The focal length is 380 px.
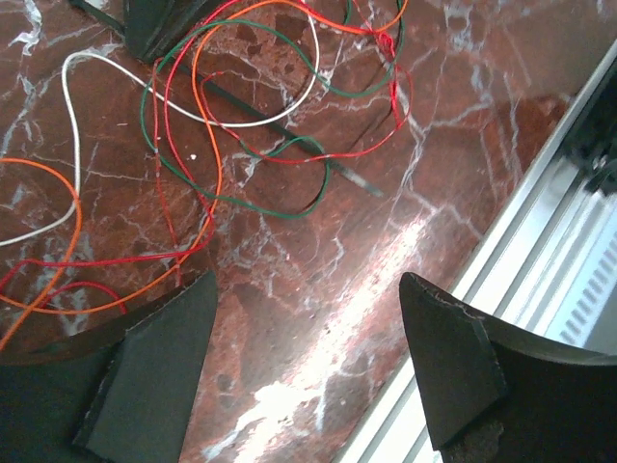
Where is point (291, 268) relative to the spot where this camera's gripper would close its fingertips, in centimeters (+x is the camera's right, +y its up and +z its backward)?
(-0.6, -0.7, -11.1)

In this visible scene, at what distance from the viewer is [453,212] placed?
0.984 ft

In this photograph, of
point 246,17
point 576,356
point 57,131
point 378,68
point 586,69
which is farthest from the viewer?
point 586,69

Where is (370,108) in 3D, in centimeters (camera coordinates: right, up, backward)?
(4.7, 9.6, -29.1)

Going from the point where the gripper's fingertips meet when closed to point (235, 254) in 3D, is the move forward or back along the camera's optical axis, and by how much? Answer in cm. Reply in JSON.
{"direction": "forward", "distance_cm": 10.3}

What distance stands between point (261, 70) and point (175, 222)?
12.4 cm

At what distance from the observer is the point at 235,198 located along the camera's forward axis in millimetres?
256

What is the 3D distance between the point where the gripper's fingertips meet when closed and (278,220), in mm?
117

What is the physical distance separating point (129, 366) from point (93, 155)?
0.20 m

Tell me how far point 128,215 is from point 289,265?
10.9 centimetres

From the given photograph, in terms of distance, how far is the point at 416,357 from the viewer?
0.13 meters

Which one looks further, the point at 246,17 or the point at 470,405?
the point at 246,17

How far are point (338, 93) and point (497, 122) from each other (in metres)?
0.14

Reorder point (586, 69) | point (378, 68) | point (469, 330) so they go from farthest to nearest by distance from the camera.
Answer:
1. point (586, 69)
2. point (378, 68)
3. point (469, 330)

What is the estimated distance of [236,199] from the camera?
0.26 meters

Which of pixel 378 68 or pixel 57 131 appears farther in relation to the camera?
pixel 378 68

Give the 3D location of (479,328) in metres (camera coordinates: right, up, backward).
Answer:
(0.040, -0.023, -0.088)

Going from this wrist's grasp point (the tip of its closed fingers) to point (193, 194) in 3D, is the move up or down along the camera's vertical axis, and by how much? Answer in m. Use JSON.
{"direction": "up", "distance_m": 0.043}

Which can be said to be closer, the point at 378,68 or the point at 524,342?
the point at 524,342

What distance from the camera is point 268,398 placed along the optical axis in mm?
248

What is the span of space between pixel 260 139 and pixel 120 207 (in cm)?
10.2

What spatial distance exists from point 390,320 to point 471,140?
0.16 meters

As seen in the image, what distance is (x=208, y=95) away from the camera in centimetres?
25.9

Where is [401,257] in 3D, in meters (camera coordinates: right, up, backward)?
(0.069, -0.018, -0.284)

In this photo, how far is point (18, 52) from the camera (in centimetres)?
23.1

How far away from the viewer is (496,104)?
12.71 inches

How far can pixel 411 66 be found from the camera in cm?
30.4
